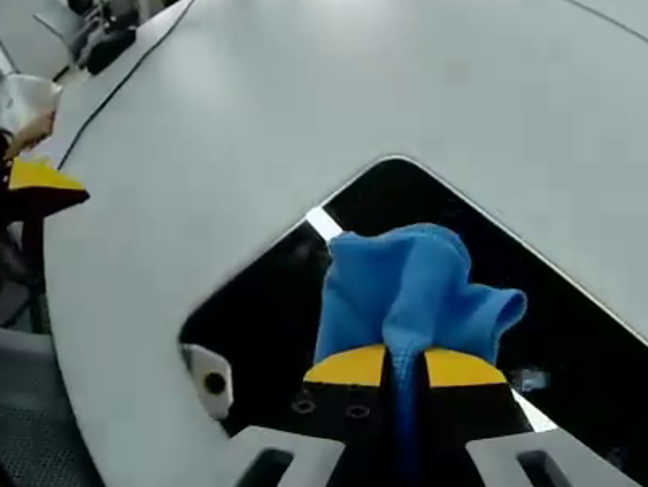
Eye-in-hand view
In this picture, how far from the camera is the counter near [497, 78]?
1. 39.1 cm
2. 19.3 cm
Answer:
2.
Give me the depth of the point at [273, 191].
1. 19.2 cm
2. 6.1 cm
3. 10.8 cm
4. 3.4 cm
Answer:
1.
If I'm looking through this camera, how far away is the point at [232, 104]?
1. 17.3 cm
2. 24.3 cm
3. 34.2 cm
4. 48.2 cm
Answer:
2.
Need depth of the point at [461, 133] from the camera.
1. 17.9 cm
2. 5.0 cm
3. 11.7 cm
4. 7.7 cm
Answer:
1.
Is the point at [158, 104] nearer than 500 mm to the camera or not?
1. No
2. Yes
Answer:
2.
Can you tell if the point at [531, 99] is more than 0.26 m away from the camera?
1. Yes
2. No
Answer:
2.
